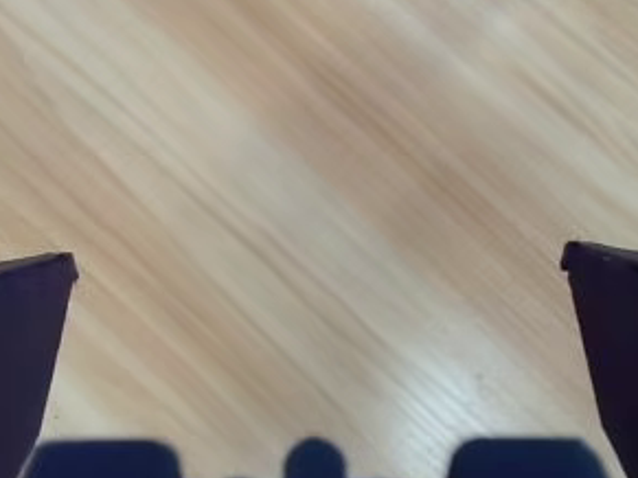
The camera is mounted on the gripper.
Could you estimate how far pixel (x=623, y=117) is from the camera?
31.2 cm.
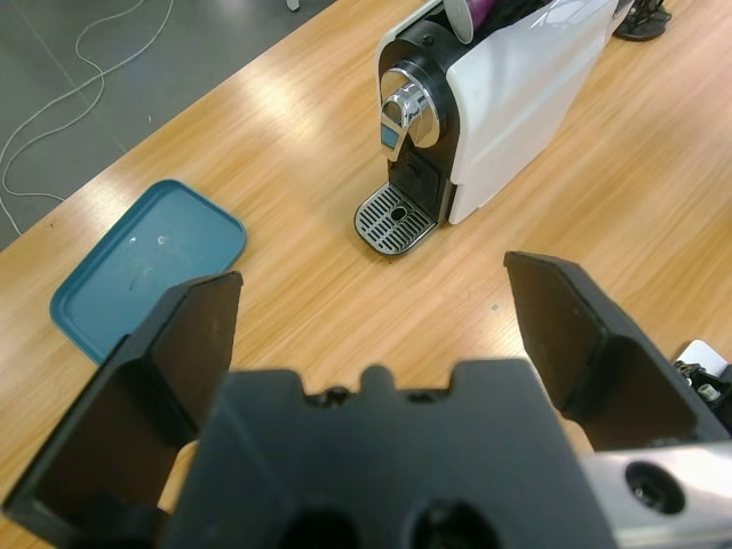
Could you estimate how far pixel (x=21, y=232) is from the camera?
138.9 cm.
